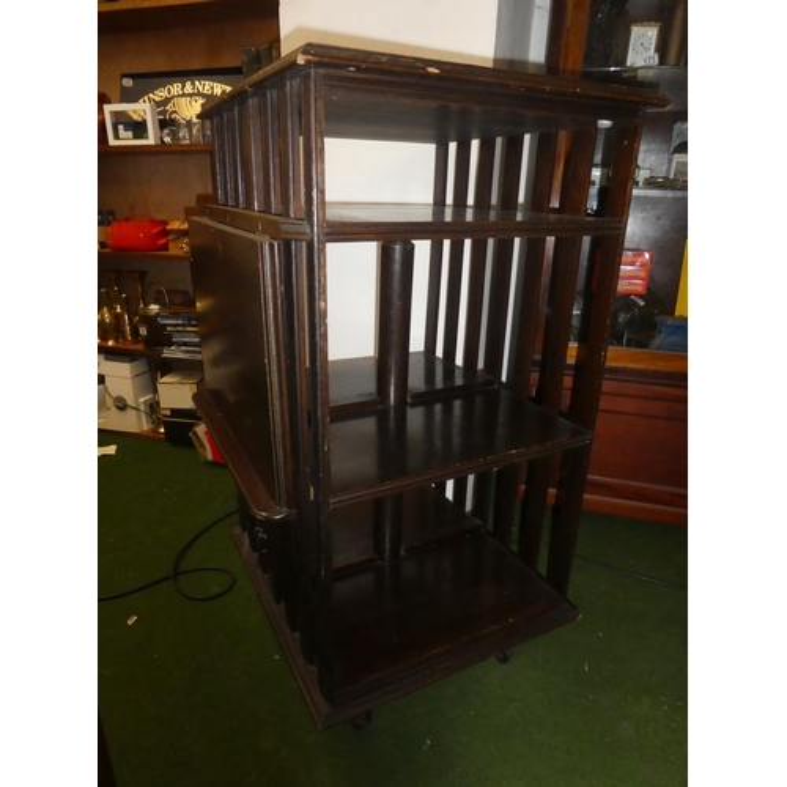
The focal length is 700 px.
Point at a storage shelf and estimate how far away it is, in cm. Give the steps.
Position in the image: (413, 413)
Edge pixels: (384, 701), (422, 59)
Size in the image = √((422 - 384)² + (701 - 59)²) = 643 px
True size ≈ 123.1 cm
Depth = focal length × true size / size in the image = 700 × 123.1 / 643 = 134.0 cm
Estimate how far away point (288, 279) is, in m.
1.113
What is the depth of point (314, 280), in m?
1.092
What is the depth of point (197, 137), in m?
2.048
